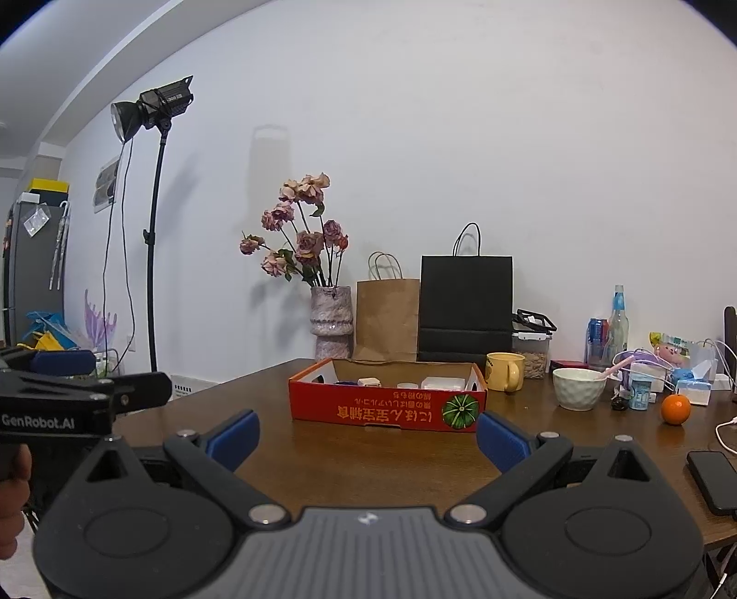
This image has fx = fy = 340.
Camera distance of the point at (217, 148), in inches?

Around 49.0 in

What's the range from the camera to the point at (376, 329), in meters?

Around 1.011 m

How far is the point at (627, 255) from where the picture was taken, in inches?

Around 31.0 in

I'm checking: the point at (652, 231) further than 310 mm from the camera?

Yes

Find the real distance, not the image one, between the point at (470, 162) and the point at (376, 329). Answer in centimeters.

Around 58.8 cm

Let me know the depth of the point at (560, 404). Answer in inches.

Around 23.8 in

